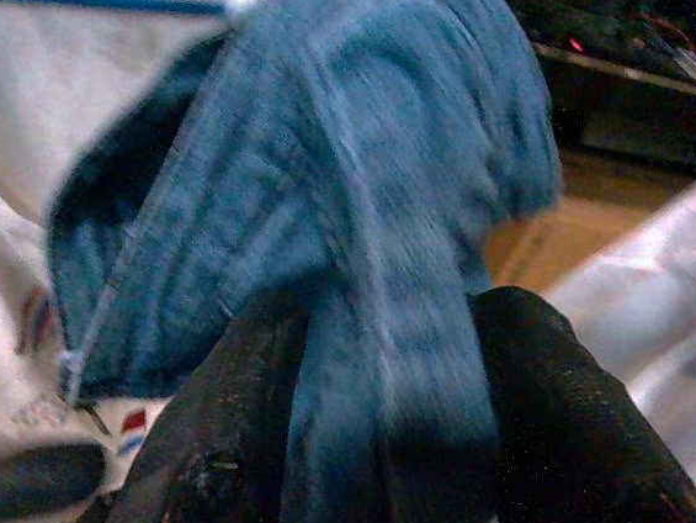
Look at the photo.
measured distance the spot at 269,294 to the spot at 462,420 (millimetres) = 47
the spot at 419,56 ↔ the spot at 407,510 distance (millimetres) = 73
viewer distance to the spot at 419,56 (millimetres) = 86
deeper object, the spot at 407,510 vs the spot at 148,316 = spot at 148,316
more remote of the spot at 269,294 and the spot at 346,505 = spot at 269,294
